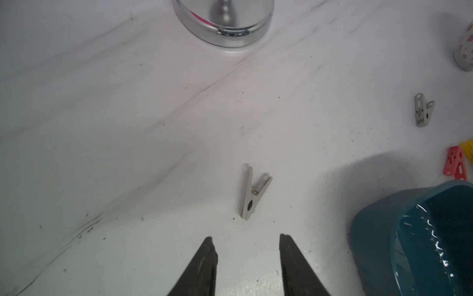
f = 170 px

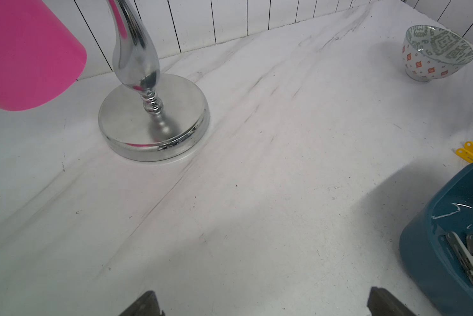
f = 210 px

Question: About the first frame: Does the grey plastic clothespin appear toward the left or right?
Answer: right

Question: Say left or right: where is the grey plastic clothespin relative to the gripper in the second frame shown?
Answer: right

